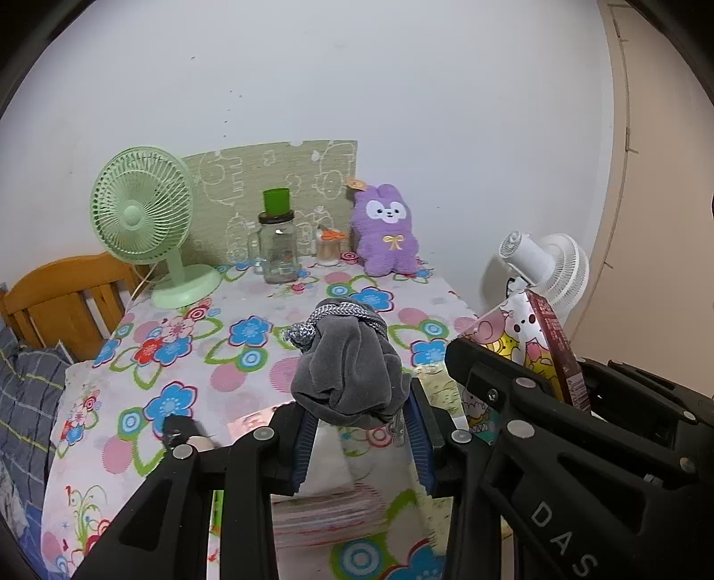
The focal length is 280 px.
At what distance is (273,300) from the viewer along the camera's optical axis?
0.485 metres

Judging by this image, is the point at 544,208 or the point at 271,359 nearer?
the point at 271,359

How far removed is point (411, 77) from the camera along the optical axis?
467 millimetres

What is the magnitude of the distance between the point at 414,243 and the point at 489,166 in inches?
14.15

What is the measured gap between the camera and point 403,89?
1.586 ft

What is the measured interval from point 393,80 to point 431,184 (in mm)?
289

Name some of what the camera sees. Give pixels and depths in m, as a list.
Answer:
- table [188, 353]: 0.360 m

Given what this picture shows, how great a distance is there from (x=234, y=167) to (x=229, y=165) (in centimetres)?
1.2

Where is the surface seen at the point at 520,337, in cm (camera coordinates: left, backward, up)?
(-5.9, -8.8, -0.9)

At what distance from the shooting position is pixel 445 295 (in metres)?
0.519

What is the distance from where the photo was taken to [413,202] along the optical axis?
65.6 cm

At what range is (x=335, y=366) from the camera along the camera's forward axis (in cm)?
9.1

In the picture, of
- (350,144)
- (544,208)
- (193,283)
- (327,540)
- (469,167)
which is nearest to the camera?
(327,540)

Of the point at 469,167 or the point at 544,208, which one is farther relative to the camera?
the point at 544,208

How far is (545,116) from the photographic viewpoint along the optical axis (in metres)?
0.552

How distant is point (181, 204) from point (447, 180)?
2.025ft

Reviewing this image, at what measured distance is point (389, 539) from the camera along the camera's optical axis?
0.581 ft

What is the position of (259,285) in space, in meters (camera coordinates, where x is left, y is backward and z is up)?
(0.205, -0.533, 0.054)
